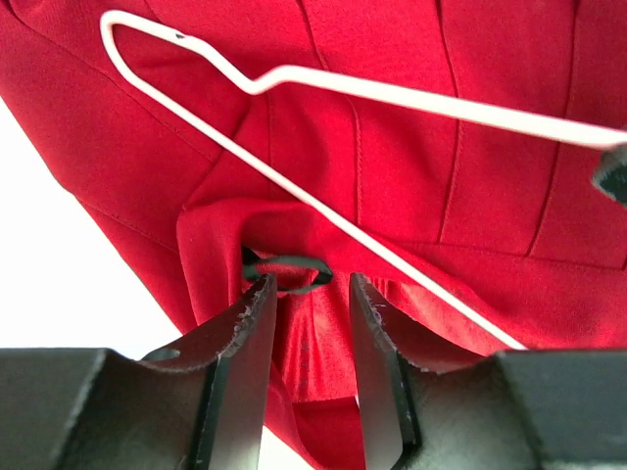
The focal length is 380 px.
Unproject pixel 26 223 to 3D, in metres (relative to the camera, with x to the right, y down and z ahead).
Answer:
(-0.132, -0.007, 0.172)

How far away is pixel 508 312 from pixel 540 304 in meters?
0.014

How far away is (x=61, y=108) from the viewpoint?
0.159 metres

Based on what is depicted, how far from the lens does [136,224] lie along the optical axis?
167mm

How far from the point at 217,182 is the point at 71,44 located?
0.261 ft

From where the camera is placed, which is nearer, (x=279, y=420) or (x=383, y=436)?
(x=383, y=436)

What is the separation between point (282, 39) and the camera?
14.0 centimetres

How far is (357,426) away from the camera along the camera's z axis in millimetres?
178

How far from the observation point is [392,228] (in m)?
0.168

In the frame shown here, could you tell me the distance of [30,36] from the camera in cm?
15.0

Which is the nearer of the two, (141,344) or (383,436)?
(383,436)

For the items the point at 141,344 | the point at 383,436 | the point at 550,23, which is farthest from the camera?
the point at 141,344

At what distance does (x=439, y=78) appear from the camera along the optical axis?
0.145 meters

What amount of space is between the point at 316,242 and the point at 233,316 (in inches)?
2.95

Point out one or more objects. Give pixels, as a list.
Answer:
- hanger wire (392, 93)

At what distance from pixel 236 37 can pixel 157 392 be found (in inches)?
5.33

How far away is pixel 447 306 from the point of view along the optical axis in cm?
17.6

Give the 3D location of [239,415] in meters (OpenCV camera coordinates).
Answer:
(-0.016, 0.037, 0.080)
